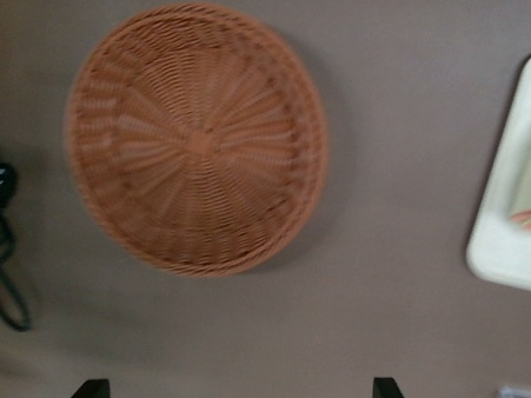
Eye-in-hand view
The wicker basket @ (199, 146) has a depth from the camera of 53.0 cm.
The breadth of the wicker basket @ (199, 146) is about 28.7 cm.
